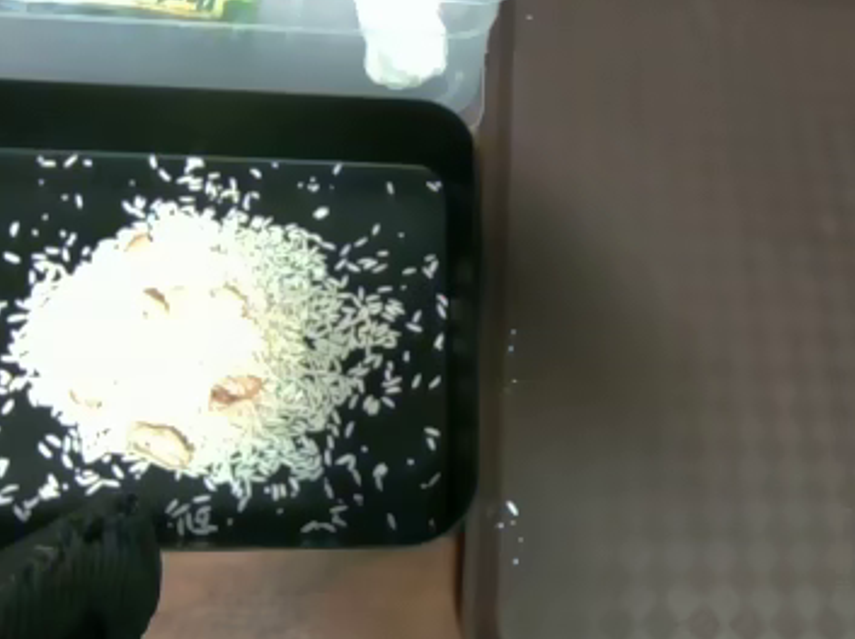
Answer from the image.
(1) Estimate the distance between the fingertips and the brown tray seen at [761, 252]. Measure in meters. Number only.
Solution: 0.313
